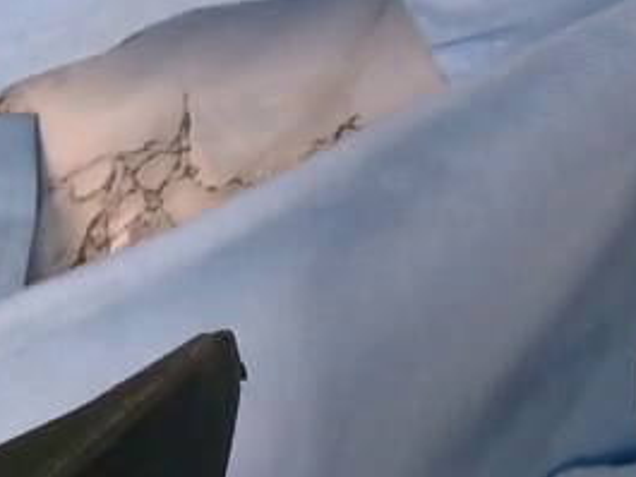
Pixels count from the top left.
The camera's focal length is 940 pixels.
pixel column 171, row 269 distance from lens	23.0 centimeters.
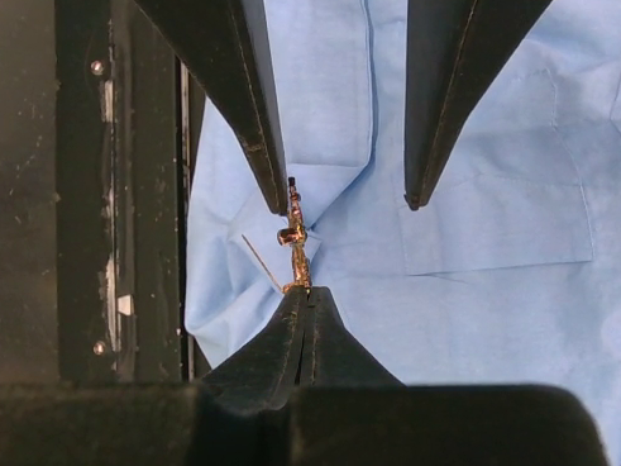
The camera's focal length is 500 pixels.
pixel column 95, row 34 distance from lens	44.0 centimeters.
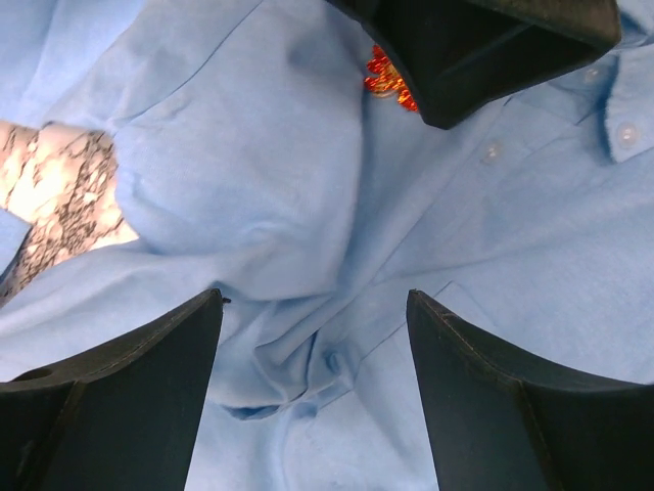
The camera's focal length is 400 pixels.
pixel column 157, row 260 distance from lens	20.5 centimeters.
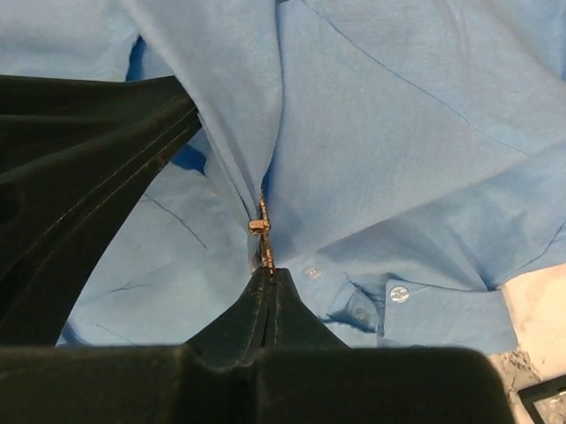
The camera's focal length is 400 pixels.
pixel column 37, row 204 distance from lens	9.5 centimeters.
